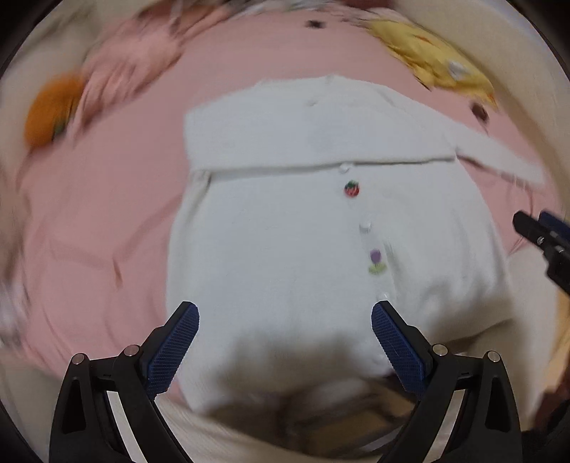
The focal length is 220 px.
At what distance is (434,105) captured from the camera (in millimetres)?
368

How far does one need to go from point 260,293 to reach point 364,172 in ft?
0.681

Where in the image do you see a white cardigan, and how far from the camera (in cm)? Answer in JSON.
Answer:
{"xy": [285, 249], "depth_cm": 24.0}

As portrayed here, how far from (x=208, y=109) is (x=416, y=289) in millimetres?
443

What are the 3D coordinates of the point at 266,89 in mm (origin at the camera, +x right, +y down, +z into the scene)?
(-36, -305, 362)

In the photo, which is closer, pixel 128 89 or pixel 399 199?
pixel 399 199

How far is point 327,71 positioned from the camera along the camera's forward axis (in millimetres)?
406

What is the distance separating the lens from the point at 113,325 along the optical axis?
0.680 ft

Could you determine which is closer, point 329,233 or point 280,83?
point 329,233

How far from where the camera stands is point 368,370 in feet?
0.691

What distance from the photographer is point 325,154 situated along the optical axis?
0.947ft

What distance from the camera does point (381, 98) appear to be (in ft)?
1.136

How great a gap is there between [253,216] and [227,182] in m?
0.066

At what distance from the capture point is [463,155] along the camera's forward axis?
0.300 metres

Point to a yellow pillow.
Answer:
(435, 61)

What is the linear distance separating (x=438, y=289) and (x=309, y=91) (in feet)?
1.328

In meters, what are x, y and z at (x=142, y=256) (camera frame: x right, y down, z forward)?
(-0.186, 0.019, 0.245)

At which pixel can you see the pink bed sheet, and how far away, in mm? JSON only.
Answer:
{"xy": [107, 221], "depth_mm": 267}

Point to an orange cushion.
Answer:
[50,110]

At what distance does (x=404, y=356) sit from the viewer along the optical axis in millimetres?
70

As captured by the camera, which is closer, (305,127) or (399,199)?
(399,199)
